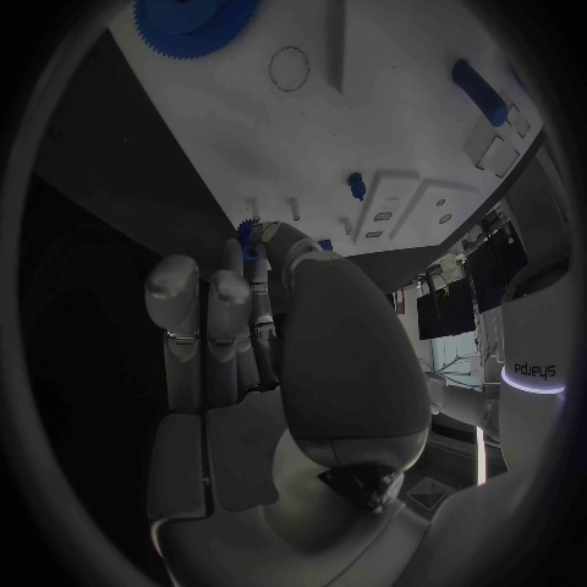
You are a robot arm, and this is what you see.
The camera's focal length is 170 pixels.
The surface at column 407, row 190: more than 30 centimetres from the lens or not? no
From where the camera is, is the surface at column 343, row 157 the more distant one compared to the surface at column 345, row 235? no
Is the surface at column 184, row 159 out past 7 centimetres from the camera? yes
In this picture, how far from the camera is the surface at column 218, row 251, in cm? 23.2
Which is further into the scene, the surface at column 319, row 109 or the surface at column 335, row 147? surface at column 335, row 147
